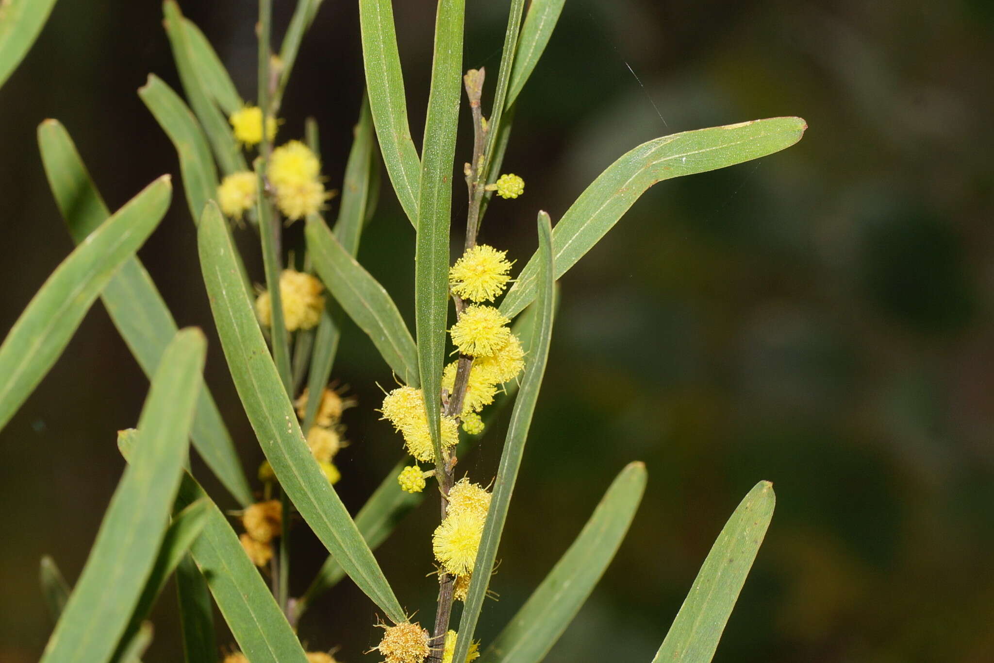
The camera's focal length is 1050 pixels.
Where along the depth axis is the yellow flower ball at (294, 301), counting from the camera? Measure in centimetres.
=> 15.3 centimeters
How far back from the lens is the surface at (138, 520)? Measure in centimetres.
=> 8.8 centimeters
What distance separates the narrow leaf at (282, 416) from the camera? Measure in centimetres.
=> 10.9 centimeters
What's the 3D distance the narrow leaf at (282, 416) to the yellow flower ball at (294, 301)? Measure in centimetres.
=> 4.7 centimeters
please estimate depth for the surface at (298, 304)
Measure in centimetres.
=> 15.2 centimeters
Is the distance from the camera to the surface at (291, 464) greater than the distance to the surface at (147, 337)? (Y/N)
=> N
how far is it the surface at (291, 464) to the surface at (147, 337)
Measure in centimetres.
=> 4.0 centimeters
